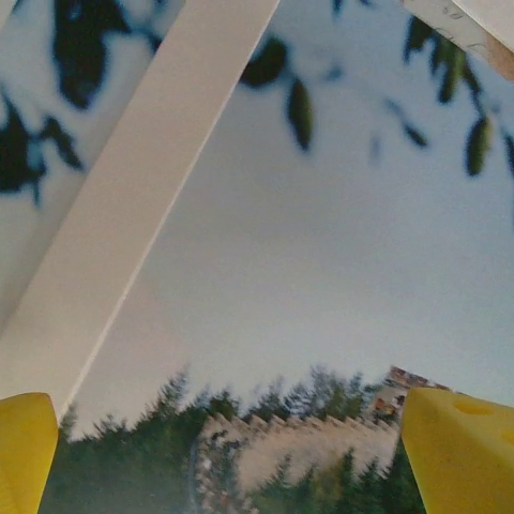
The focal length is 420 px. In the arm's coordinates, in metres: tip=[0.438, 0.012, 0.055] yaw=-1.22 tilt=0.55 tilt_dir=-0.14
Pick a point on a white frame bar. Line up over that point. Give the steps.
White frame bar: at (57, 331)
Going straight down, the gripper lands at: (196, 374)
Gap right in the image ≈ -0.039 m
Gap up in the image ≈ 0.014 m
Image right, in the arm's axes = (cos(yaw), sin(yaw)) = (cos(-1.22), sin(-1.22)) = (0.344, -0.939)
Image up, in the arm's axes = (-sin(yaw), cos(yaw)) = (0.939, 0.344)
Move = gap right · image right + gap up · image up = -0.039 · (0.344, -0.939) + 0.014 · (0.939, 0.344) = (0.000, 0.041) m
New position = tip + move = (0.438, 0.012) + (0.000, 0.041) = (0.438, 0.053) m
Length of the move = √(0.000² + 0.041²) = 0.041 m
Already lined up (within 0.02 m)? 0.041 ≥ 0.02, so no
